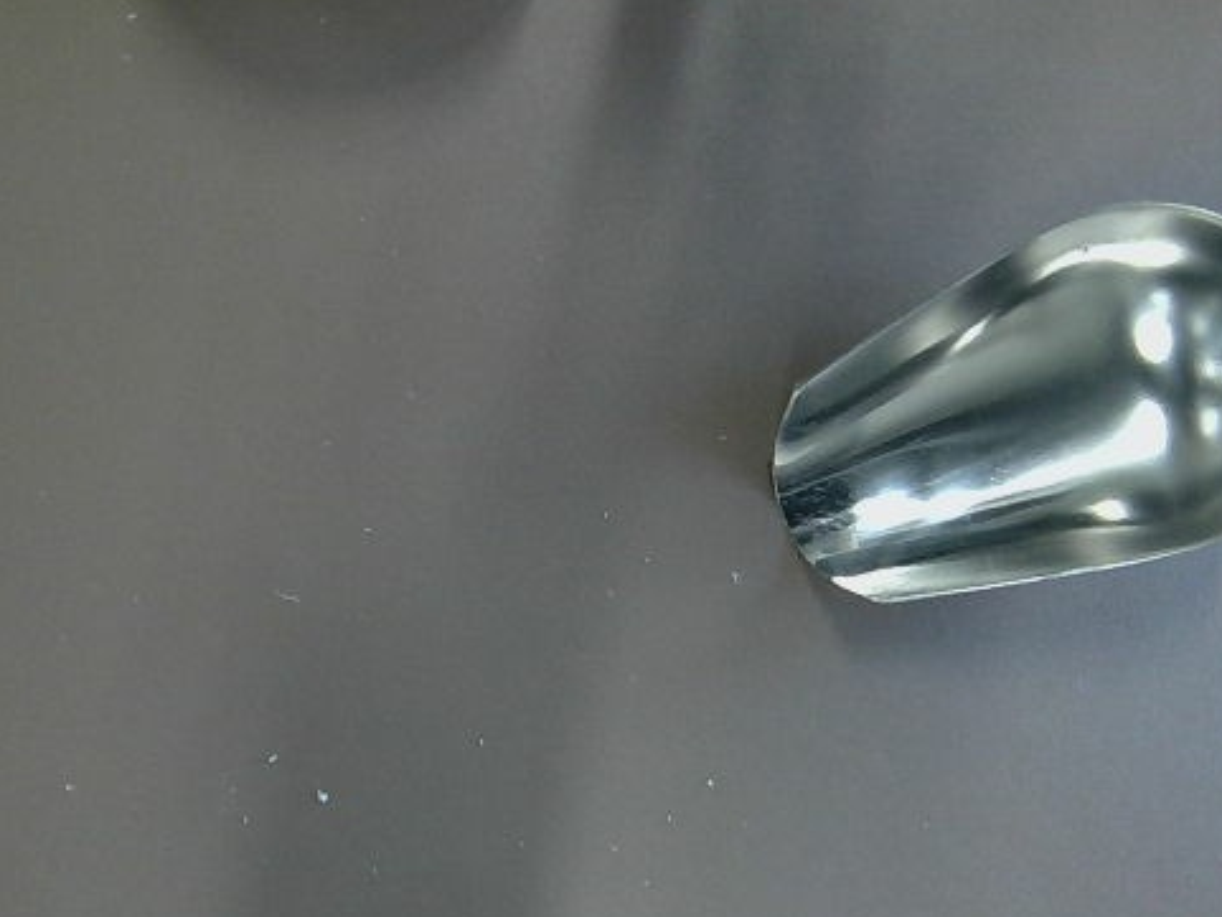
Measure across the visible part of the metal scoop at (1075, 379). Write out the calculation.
True size ≈ 9.5 cm
Edge pixels: (1047, 233), (1112, 567)
Size in pixels = sqrt((1112 - 1047)^2 + (567 - 233)^2) = 340 px
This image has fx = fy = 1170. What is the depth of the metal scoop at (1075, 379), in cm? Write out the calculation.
Distance = focal length * true size / size in pixels = 1170 * 9.5 / 340 = 32.7 cm
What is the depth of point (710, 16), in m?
0.374
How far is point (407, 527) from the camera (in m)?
0.365
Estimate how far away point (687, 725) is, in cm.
35.5
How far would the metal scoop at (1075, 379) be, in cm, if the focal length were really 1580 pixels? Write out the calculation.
Distance = focal length * true size / size in pixels = 1580 * 9.5 / 340 = 44.1 cm
